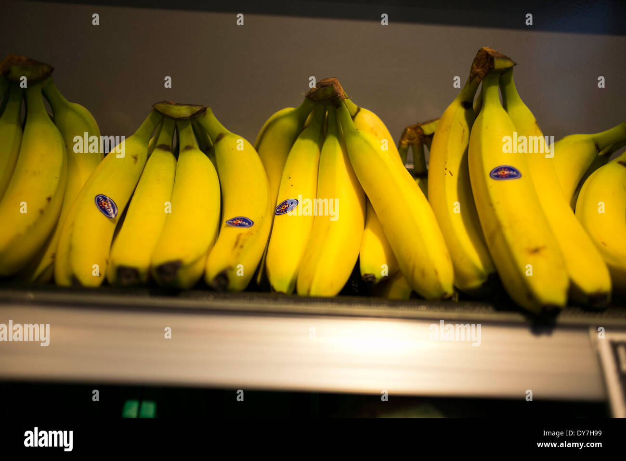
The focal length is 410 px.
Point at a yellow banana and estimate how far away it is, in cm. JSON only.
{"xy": [458, 189], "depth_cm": 33.9}
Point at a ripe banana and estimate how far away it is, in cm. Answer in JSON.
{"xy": [514, 211], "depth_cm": 28.4}
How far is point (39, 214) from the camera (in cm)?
31.0
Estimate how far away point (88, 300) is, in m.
0.253
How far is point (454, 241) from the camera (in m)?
0.310
